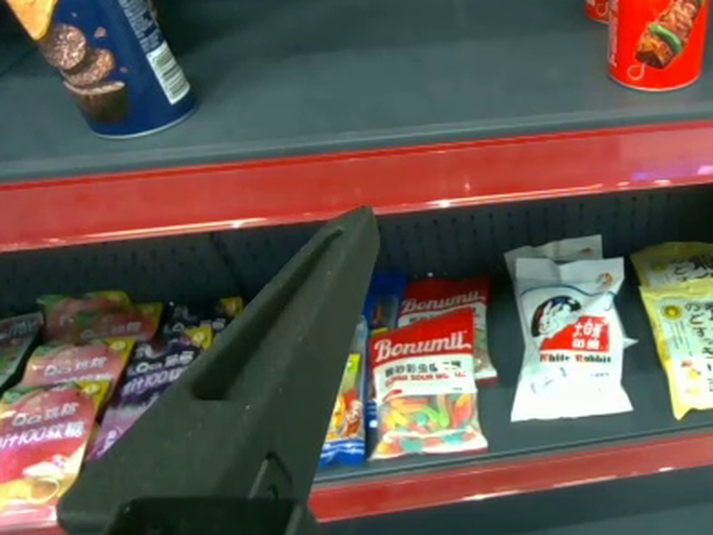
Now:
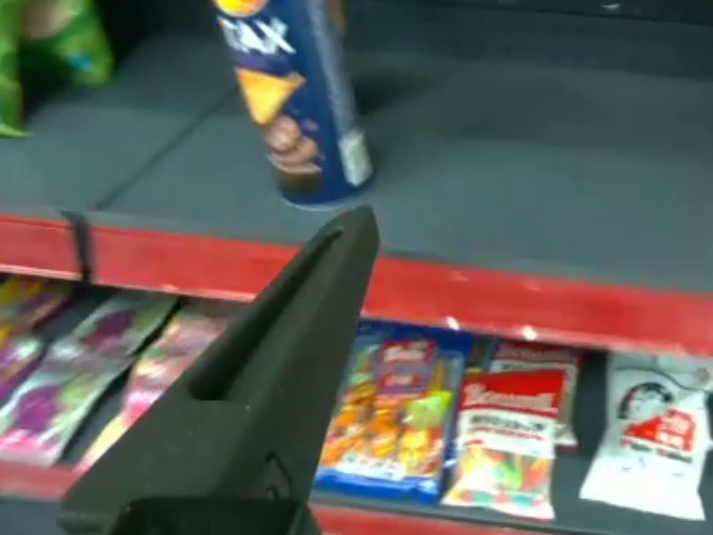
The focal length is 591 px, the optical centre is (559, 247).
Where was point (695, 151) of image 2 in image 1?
[530, 25]
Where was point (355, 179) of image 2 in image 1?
[171, 93]
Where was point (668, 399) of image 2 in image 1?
[576, 308]
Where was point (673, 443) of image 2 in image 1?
[590, 346]
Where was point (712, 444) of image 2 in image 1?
[627, 341]
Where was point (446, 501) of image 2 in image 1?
[375, 457]
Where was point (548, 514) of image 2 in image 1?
[481, 443]
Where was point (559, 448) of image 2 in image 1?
[480, 381]
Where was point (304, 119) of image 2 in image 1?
[86, 24]
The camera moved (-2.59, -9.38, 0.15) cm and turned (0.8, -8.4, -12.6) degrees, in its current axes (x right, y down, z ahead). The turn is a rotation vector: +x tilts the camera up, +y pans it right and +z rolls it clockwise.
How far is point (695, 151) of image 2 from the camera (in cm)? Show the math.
Same point in image 1: (530, 25)
Lens distortion: small
With the camera's turn undone = (530, 25) rotated by (-0.8, 8.4, 12.6) degrees = (665, 41)
Parallax in y = 41 - 151 = -110 px
Pixels from centre = 41 - 247 = -206 px
Depth = (focal length * move down - pixels from centre * move ahead) / parallax = (591 * (-9.38) - (-206) * 0.15) / (-110) = (-5543.58 - (-30.9)) / (-110) = -5512.68 / (-110) = 50.1 cm
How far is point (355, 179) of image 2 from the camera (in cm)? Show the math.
Same point in image 1: (171, 93)
Lens distortion: small
With the camera's turn undone = (171, 93) rotated by (-0.8, 8.4, 12.6) degrees = (323, 47)
Parallax in y = 47 - 179 = -132 px
Pixels from centre = 47 - 247 = -200 px
Depth = (focal length * move down - pixels from centre * move ahead) / parallax = (591 * (-9.38) - (-200) * 0.15) / (-132) = (-5543.58 - (-30)) / (-132) = -5513.58 / (-132) = 41.8 cm
